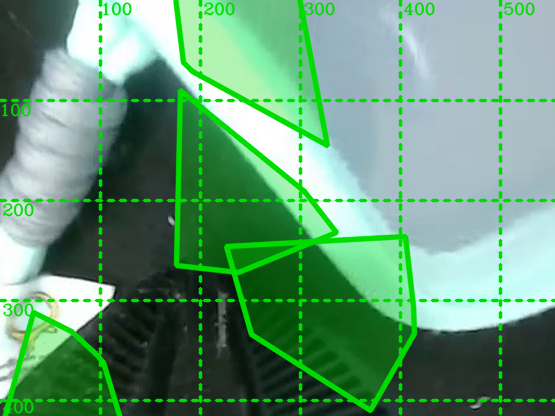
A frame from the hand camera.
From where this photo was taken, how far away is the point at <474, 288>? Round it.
13 cm

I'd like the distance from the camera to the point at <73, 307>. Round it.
13 cm

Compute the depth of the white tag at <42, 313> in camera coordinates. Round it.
13 cm

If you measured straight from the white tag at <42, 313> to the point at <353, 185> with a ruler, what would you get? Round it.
8 cm

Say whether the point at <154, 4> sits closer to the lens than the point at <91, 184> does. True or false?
true

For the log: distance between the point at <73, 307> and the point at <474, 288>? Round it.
10 cm

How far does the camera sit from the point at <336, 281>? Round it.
13 cm

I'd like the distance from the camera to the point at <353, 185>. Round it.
12 cm

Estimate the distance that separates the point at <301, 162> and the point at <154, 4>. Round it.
4 cm

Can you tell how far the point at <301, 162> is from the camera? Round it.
11 cm

